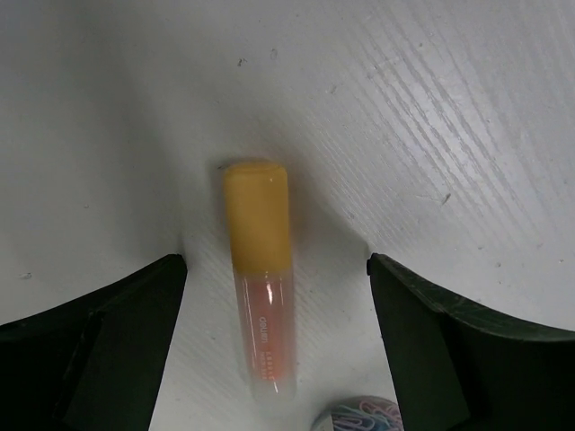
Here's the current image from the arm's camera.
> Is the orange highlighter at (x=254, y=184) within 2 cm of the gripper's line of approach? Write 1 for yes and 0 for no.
0
